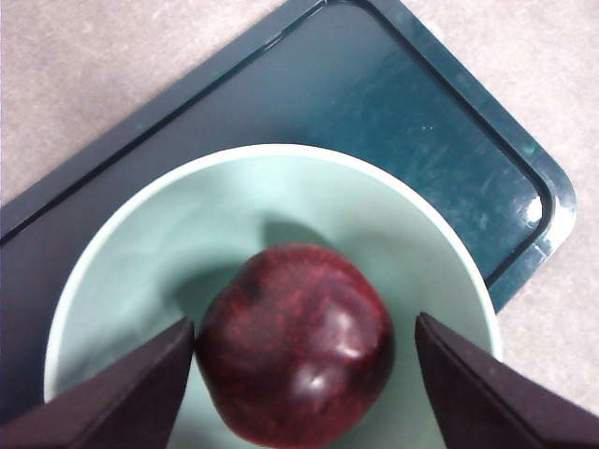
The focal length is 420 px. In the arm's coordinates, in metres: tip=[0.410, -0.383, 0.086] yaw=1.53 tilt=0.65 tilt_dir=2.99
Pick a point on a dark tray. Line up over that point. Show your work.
Dark tray: at (350, 77)
Spot straight below the gripper: (310, 327)
Error right in the picture ≈ 0.023 m
Error up in the picture ≈ 0.115 m
Picture right, in the arm's axes = (cos(yaw), sin(yaw)) = (cos(1.53), sin(1.53)) = (0.041, 0.999)
Picture up, in the arm's axes = (-sin(yaw), cos(yaw)) = (-0.999, 0.041)
Move = error right × picture right + error up × picture up = 0.023 × (0.041, 0.999) + 0.115 × (-0.999, 0.041) = (-0.114, 0.028) m
Goal = tip + move = (0.410, -0.383) + (-0.114, 0.028) = (0.296, -0.355) m
Distance to move = √((-0.114)² + 0.028²) = 0.117 m
Lined up before the move (within 0.02 m)? 0.117 ≥ 0.02, so no
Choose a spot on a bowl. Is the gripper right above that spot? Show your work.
Bowl: at (153, 268)
Spot straight below the gripper: (310, 327)
Error right in the picture ≈ -0.051 m
Error up in the picture ≈ 0.020 m
Picture right, in the arm's axes = (cos(yaw), sin(yaw)) = (cos(1.53), sin(1.53)) = (0.041, 0.999)
Picture up, in the arm's axes = (-sin(yaw), cos(yaw)) = (-0.999, 0.041)
Move = error right × picture right + error up × picture up = -0.051 × (0.041, 0.999) + 0.020 × (-0.999, 0.041) = (-0.022, -0.050) m
Goal = tip + move = (0.410, -0.383) + (-0.022, -0.050) = (0.388, -0.433) m
Distance to move = √((-0.022)² + (-0.050)²) = 0.055 m
Lined up (within 0.02 m)? 0.055 ≥ 0.02, so no
